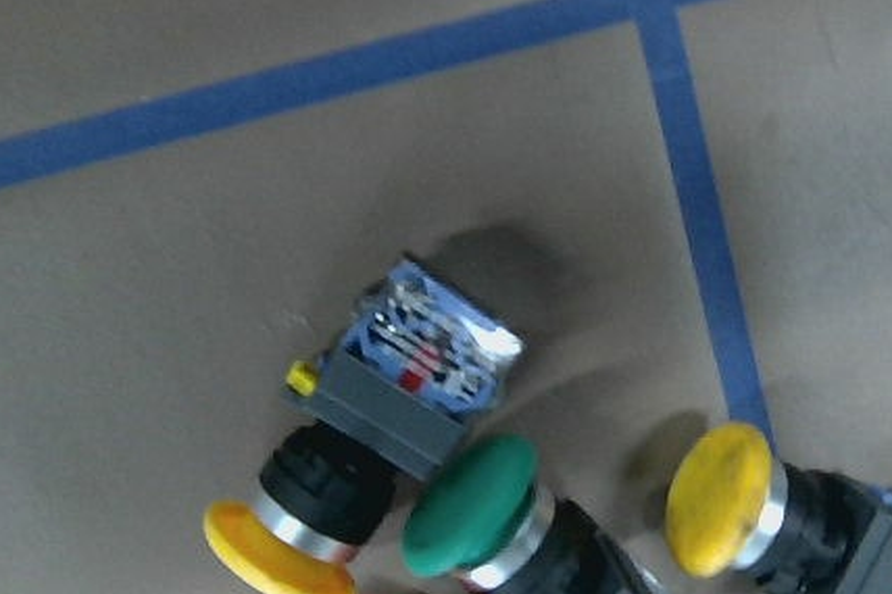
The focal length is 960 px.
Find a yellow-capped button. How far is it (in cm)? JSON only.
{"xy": [724, 476], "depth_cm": 22.4}
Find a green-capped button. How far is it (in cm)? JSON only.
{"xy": [474, 505], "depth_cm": 20.5}
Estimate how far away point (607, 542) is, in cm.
23.3
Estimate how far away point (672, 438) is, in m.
0.248
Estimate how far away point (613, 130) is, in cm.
23.1
